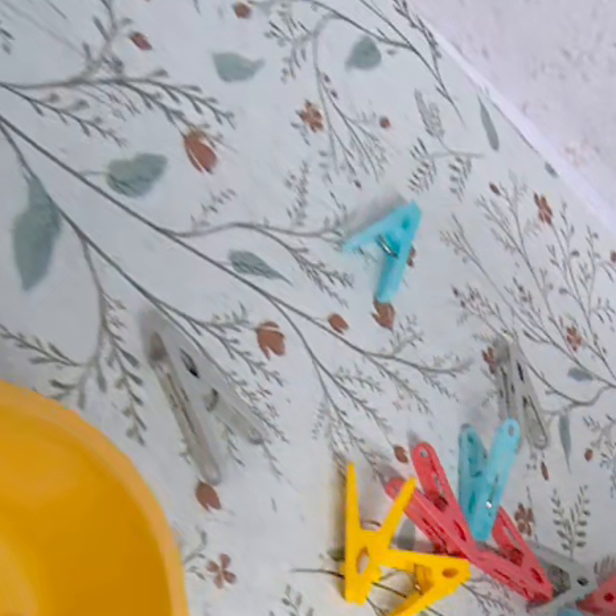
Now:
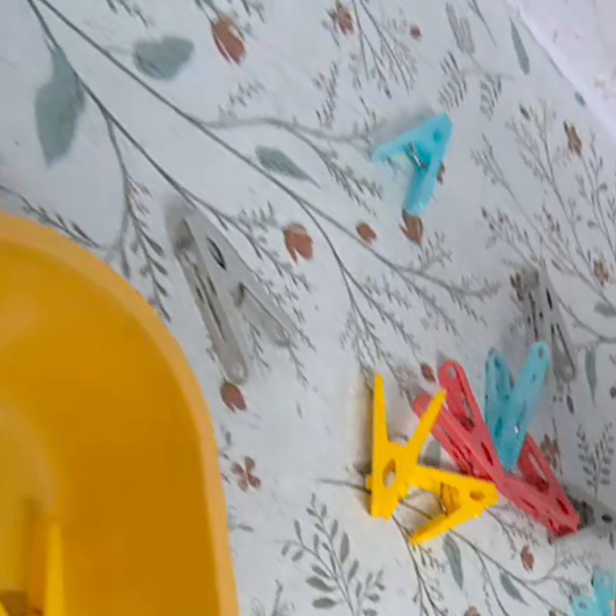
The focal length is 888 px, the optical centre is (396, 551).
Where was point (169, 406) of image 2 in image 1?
[139, 538]
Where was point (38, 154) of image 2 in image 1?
[16, 281]
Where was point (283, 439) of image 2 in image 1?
[258, 533]
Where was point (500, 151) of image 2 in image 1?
[470, 229]
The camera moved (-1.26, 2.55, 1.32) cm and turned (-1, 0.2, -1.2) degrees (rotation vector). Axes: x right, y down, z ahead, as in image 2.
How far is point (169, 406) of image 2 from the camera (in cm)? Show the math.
Same point in image 1: (139, 538)
Lens distortion: small, but non-square pixels can throw off triangulation
Depth ≈ 22.4 cm
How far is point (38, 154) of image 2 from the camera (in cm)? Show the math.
Same point in image 1: (16, 281)
Lens distortion: small, but non-square pixels can throw off triangulation
Depth ≈ 27.8 cm
